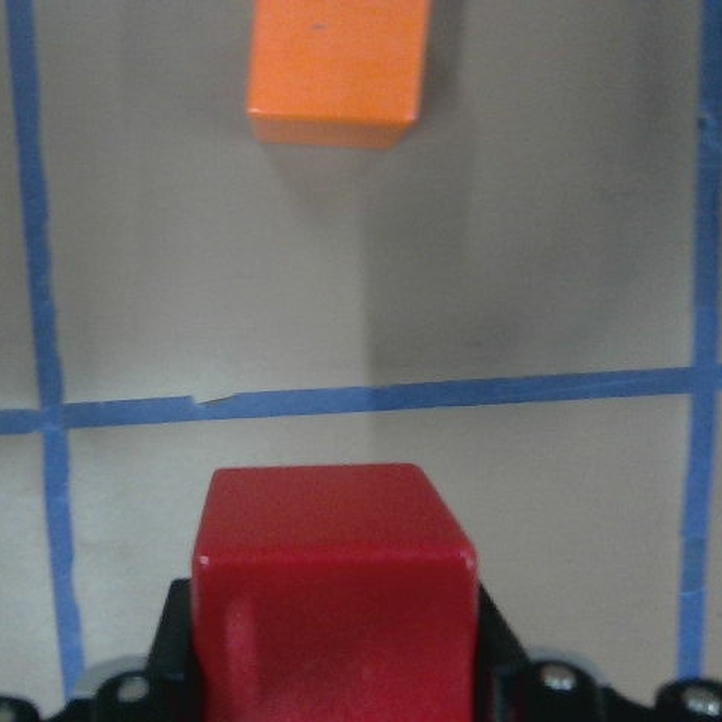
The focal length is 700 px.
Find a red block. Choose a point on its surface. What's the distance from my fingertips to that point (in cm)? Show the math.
Where the fingertips would meet: at (323, 617), depth ≈ 16.0 cm
Red block: at (336, 582), depth ≈ 11.8 cm
Ahead = object depth - fingertip depth = 11.8 - 16.0 = -4.2 cm
Right of the fingertips ≈ -0.1 cm
Down from the fingertips ≈ -2.2 cm
Total distance = √(ahead² + right² + down²) = √((-4.2)² + (-0.1)² + (-2.2)²) = 4.7 cm
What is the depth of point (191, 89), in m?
0.249
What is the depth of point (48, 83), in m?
0.250
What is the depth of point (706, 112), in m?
0.244
